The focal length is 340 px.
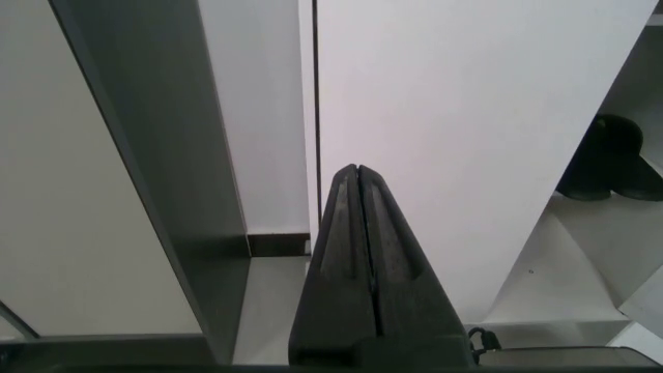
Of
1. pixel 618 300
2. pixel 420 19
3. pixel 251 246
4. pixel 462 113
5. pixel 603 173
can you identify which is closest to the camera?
pixel 420 19

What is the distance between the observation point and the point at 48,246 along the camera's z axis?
0.434 meters

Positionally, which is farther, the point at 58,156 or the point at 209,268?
the point at 209,268

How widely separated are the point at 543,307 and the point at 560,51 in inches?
19.96

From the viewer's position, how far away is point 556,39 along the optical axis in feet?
0.940

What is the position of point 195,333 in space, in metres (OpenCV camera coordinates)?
(-0.227, 0.242, 0.579)

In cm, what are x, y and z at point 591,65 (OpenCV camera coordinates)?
(23.4, -11.1, 30.2)

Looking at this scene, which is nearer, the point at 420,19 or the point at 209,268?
the point at 420,19

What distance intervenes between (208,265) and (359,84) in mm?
416

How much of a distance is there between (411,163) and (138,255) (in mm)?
367

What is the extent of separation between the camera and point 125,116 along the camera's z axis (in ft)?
1.117

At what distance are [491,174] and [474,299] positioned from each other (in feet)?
0.834

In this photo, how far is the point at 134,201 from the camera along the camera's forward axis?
15.30 inches

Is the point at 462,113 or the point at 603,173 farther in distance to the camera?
the point at 603,173

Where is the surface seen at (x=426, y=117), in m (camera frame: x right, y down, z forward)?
(0.093, -0.070, 0.327)

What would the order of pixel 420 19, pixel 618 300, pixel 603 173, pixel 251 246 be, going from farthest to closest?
pixel 251 246 → pixel 618 300 → pixel 603 173 → pixel 420 19

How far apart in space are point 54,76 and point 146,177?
0.410 ft

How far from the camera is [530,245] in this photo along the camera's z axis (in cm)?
72.0

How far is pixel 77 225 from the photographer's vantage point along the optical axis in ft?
1.348

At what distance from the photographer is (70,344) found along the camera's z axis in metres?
0.627

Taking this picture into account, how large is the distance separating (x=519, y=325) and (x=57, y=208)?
723 mm

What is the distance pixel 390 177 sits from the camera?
0.371 m

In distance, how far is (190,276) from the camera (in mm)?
499
